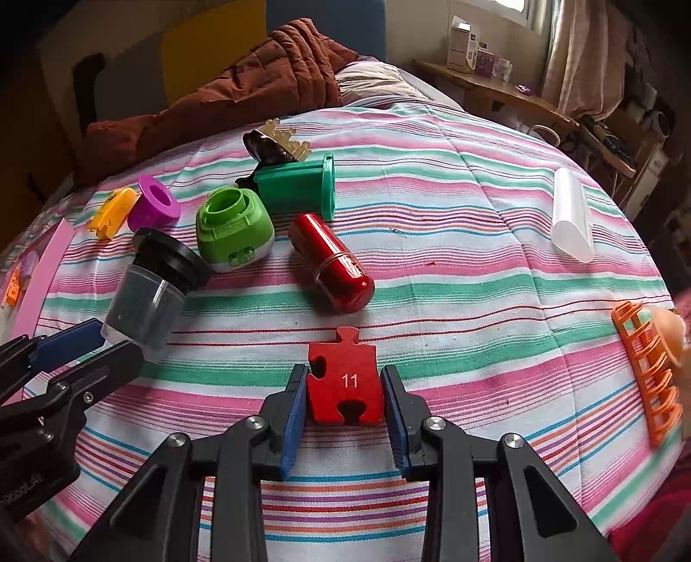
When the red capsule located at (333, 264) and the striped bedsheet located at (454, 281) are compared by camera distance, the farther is the striped bedsheet.
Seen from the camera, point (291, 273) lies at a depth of 162 mm.
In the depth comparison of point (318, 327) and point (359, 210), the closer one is point (318, 327).
